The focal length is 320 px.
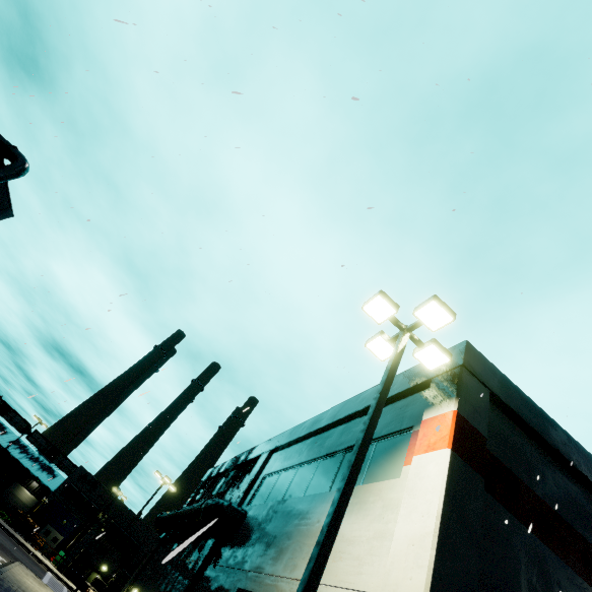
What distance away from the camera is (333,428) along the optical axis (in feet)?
40.0

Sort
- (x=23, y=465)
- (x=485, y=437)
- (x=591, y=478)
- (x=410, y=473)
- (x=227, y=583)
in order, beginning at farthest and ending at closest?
(x=23, y=465) → (x=227, y=583) → (x=591, y=478) → (x=485, y=437) → (x=410, y=473)

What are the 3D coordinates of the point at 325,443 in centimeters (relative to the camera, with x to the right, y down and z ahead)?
(107, 550, 1177)

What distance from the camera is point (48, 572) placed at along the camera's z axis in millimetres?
33751

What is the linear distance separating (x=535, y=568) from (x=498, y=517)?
1.04 metres

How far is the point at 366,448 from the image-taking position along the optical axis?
5642 millimetres

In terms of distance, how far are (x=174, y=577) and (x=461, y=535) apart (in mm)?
14531

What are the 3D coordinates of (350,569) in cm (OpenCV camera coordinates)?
(109, 549, 630)

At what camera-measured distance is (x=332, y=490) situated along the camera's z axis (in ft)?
29.4

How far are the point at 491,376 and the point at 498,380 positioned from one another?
8.7 inches

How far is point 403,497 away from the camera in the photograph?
250 inches

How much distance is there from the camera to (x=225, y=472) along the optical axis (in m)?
20.3

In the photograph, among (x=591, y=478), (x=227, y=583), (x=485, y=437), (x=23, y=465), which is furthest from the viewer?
(x=23, y=465)

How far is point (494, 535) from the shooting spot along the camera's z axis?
19.8ft

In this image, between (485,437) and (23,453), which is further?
(23,453)

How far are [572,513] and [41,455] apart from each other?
2897 inches

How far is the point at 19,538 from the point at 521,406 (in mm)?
54103

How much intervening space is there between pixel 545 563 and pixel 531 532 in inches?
19.8

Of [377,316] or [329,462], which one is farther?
[329,462]

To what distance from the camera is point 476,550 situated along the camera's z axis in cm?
540

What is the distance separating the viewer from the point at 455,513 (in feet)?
18.4

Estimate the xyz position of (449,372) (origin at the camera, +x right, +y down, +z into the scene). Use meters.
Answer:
(3.95, 2.03, 8.44)

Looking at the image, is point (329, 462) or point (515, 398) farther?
point (329, 462)
